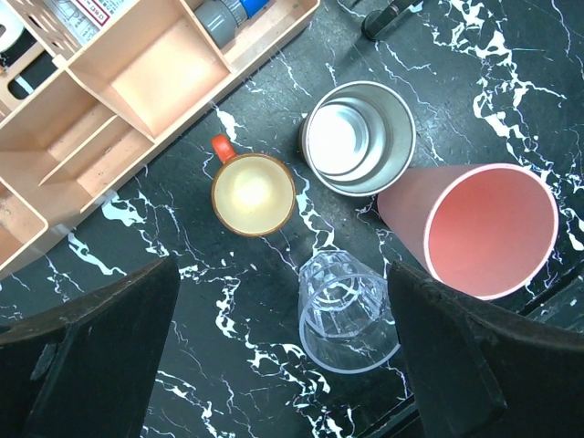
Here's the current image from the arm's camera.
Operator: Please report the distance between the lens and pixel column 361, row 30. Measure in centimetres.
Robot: 30.4 cm
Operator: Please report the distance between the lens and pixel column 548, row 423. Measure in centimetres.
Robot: 6.0 cm
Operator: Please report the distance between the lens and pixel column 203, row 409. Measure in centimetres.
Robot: 37.7 cm
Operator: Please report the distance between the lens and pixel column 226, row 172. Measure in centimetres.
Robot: 26.9 cm
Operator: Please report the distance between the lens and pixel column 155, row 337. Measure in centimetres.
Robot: 12.4 cm
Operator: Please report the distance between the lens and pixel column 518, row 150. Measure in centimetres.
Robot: 34.0 cm
